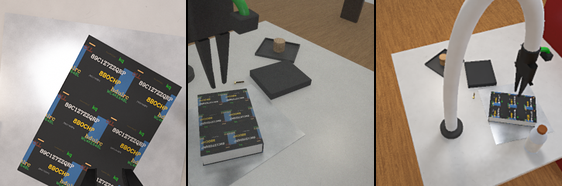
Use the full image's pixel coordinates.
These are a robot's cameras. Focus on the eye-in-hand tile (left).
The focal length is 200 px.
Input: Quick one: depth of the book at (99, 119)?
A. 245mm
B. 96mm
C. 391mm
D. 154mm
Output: A. 245mm
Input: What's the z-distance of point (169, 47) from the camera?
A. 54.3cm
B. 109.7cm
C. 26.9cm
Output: C. 26.9cm
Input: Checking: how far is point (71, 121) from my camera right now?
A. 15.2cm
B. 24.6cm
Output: B. 24.6cm
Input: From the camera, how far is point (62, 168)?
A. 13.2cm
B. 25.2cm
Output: B. 25.2cm
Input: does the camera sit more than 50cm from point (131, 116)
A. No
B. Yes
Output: A. No
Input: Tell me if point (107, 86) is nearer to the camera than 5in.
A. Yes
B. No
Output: B. No
